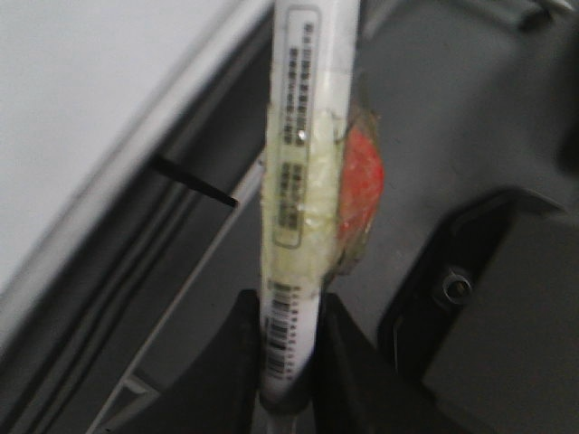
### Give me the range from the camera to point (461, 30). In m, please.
Looks like 1.078 metres.

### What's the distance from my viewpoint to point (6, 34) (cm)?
Approximately 18.7 centimetres.

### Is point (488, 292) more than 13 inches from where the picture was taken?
Yes.

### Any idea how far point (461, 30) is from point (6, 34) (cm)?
It's about 108.9 centimetres.

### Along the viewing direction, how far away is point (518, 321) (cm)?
That's 67.2 centimetres.

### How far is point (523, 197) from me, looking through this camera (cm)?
90.8 centimetres or so.

